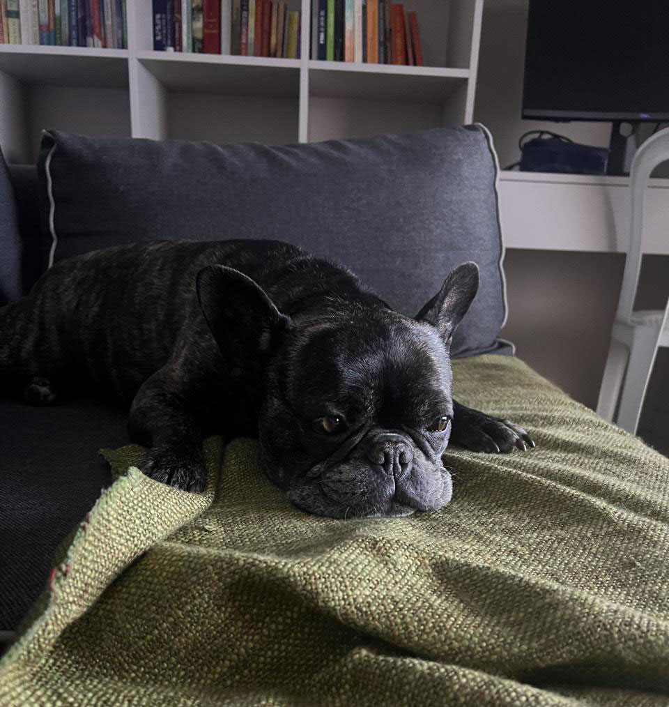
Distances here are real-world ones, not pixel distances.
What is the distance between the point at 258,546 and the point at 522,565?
0.90 ft

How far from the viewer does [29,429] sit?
3.43 ft

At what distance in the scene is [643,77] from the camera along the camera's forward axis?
2008 millimetres

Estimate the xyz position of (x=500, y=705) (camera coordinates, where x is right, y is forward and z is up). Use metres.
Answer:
(0.11, 0.43, -0.24)

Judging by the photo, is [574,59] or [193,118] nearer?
[574,59]

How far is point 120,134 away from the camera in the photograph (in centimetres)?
244

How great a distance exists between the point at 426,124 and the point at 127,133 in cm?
117

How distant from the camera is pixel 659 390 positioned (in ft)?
8.39

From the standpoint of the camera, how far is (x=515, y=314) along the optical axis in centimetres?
264

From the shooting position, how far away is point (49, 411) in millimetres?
1179

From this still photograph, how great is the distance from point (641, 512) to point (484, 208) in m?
0.98

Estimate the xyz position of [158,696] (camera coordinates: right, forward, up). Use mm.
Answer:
(-132, 472, -258)

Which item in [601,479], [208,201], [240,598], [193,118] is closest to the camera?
[240,598]

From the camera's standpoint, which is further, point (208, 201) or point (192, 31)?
point (192, 31)

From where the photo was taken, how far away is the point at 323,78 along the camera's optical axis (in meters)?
2.13

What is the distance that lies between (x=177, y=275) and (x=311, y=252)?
32 centimetres

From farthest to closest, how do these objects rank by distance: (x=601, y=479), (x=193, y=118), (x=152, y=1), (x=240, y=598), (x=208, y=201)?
(x=193, y=118), (x=152, y=1), (x=208, y=201), (x=601, y=479), (x=240, y=598)

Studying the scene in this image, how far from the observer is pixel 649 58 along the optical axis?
1997mm

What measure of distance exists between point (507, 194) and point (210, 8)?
3.74 ft

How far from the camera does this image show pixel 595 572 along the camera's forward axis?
0.64m

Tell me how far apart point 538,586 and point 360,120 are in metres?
2.23

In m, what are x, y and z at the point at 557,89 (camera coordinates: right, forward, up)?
(0.73, 2.06, 0.87)

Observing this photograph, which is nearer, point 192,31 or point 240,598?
point 240,598
